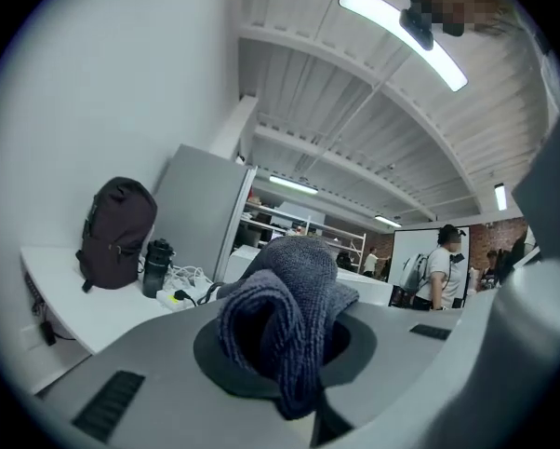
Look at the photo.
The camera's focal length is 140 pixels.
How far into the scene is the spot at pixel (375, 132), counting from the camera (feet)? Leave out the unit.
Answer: 5.4
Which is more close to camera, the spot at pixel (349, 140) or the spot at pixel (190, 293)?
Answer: spot at pixel (190, 293)
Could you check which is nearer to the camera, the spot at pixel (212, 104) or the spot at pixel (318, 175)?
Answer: spot at pixel (212, 104)
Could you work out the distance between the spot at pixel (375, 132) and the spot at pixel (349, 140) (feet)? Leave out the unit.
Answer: 1.5
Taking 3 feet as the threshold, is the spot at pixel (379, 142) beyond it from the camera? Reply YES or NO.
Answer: YES
